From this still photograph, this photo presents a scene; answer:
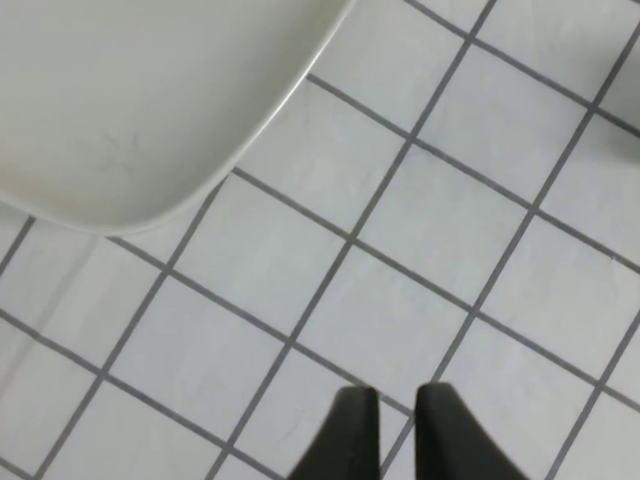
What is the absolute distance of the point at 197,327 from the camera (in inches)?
10.02

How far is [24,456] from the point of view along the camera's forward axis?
256mm

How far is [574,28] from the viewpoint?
0.832ft

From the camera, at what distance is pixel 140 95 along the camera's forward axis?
251mm

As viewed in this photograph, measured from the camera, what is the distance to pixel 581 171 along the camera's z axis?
250 millimetres

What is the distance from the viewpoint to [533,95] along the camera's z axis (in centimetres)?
25.3

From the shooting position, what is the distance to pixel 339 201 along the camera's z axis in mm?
254

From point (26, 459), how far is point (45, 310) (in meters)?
0.050

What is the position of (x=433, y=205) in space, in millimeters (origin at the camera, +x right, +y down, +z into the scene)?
(39, -12, 252)

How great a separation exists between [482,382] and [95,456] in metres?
0.132

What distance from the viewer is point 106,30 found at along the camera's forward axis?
254 millimetres

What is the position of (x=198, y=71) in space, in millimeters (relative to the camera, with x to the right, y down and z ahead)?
(-40, -56, 251)

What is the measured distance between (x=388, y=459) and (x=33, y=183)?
14.6cm

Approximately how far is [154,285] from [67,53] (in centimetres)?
8.2

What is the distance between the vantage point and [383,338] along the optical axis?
0.819 feet

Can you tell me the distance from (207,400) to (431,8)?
0.154 m

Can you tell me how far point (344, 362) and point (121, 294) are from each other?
0.079 meters

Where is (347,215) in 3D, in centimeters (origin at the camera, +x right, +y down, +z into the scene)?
(0.9, -0.8, 25.3)
